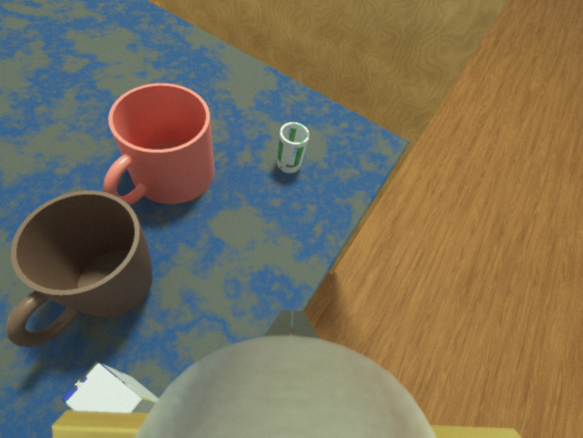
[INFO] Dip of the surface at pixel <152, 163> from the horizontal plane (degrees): 90
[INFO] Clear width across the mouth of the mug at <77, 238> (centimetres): 7.2
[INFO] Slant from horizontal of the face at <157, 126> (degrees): 90
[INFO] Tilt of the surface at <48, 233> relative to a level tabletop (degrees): 87
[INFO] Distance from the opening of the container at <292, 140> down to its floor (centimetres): 4.4
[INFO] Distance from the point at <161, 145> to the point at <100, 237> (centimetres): 13.0
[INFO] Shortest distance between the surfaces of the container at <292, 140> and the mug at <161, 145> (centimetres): 6.9
